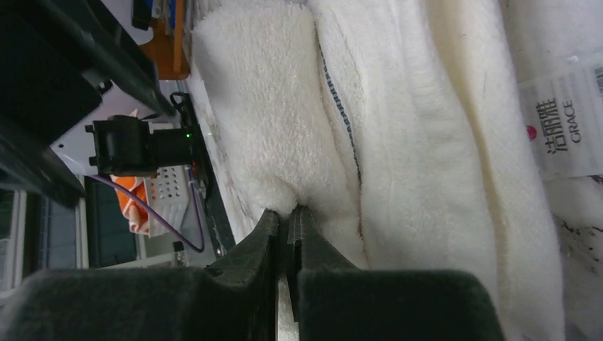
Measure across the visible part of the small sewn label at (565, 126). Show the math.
Real size: about 3.0 cm
Endpoints: (560, 70), (571, 177)
Apparent size = sqrt((571 - 560)^2 + (177 - 70)^2) = 108 px
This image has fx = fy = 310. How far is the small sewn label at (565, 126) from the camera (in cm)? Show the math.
Depth = focal length * real size / apparent size = 310 * 3.0 / 108 = 8.6 cm
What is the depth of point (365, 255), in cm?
14.5
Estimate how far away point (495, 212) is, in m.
0.088
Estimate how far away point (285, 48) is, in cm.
13.6
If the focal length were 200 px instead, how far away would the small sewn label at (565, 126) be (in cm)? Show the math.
Depth = focal length * real size / apparent size = 200 * 3.0 / 108 = 5.6 cm
